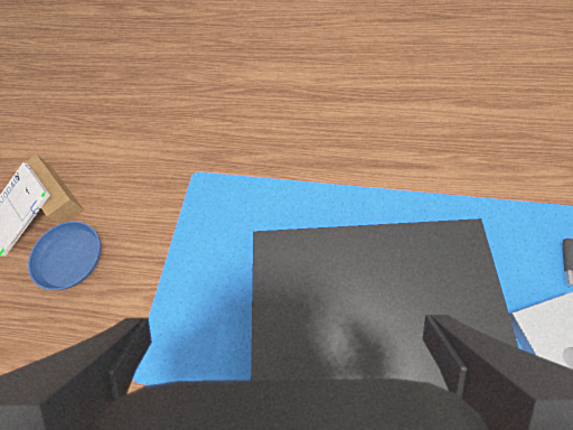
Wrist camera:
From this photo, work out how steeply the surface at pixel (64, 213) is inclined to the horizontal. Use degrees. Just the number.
90
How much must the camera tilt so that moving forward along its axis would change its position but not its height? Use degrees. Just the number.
64
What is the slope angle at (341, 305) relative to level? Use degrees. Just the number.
0
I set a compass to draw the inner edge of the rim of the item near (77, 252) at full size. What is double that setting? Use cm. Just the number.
8
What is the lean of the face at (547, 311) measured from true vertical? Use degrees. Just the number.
90
